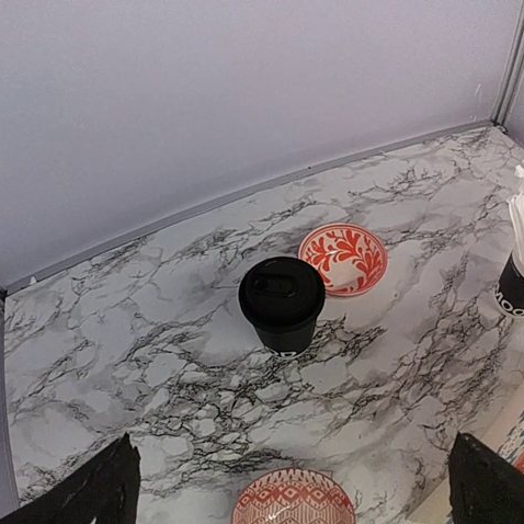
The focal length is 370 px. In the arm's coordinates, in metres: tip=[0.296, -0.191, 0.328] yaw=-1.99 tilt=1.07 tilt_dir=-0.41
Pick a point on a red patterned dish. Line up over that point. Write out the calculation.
Red patterned dish: pixel (286, 498)
Spot straight below the gripper: (302, 496)
Offset right in the image ≈ -0.016 m
Offset up in the image ≈ -0.002 m
Image right, in the arm's axes = (cos(yaw), sin(yaw)) = (cos(-1.99), sin(-1.99)) = (-0.407, -0.913)
Image up, in the arm's axes = (-sin(yaw), cos(yaw)) = (0.913, -0.407)
Move = offset right × image right + offset up × image up = -0.016 × (-0.407, -0.913) + (-0.002) × (0.913, -0.407) = (0.005, 0.015) m
Target = tip + move = (0.296, -0.191) + (0.005, 0.015) = (0.301, -0.176) m
Distance to move = √(0.005² + 0.015²) = 0.016 m
Lined up already (within 0.02 m)? 0.016 < 0.02, so yes
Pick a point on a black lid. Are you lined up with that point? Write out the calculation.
Black lid: pixel (281, 289)
Spot straight below the gripper: (302, 496)
Offset right in the image ≈ -0.016 m
Offset up in the image ≈ 0.193 m
Image right, in the arm's axes = (cos(yaw), sin(yaw)) = (cos(-1.99), sin(-1.99)) = (-0.407, -0.913)
Image up, in the arm's axes = (-sin(yaw), cos(yaw)) = (0.913, -0.407)
Move = offset right × image right + offset up × image up = -0.016 × (-0.407, -0.913) + 0.193 × (0.913, -0.407) = (0.183, -0.064) m
Target = tip + move = (0.296, -0.191) + (0.183, -0.064) = (0.479, -0.255) m
Distance to move = √(0.183² + (-0.064)²) = 0.194 m
Lined up (within 0.02 m)? 0.194 ≥ 0.02, so no
